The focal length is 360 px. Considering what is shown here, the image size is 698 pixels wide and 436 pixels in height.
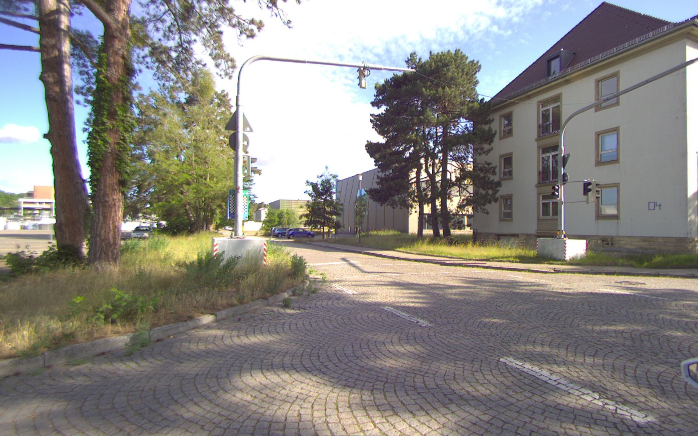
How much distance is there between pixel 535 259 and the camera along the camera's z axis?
1584 centimetres

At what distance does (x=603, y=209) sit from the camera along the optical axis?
23966mm

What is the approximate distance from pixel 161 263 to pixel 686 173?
25.9 meters

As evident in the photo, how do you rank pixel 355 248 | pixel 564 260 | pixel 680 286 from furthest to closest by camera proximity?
pixel 355 248 → pixel 564 260 → pixel 680 286

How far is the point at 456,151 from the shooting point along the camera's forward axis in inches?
1537

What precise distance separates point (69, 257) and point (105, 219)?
1.57 meters

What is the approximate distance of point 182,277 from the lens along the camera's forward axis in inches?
296

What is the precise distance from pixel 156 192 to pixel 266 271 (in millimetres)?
40045

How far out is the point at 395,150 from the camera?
31311 mm

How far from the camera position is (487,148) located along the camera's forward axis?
27846mm

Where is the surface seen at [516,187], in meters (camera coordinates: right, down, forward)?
(13.77, -2.67, 29.87)

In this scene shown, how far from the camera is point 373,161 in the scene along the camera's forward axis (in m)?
32.3

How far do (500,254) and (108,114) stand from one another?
52.0 feet

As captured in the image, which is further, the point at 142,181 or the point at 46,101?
the point at 142,181

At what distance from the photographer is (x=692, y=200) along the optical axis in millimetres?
19979

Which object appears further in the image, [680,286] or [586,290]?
[680,286]

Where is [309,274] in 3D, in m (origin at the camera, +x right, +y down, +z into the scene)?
(-1.28, 1.57, 10.88)

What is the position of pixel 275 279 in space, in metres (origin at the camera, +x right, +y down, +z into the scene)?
(-1.71, 1.27, 8.03)

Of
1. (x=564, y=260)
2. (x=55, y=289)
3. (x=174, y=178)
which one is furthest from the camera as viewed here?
(x=174, y=178)

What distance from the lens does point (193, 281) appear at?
7556mm

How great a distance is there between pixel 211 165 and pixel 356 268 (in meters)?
28.5

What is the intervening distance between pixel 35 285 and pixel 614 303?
1100 centimetres
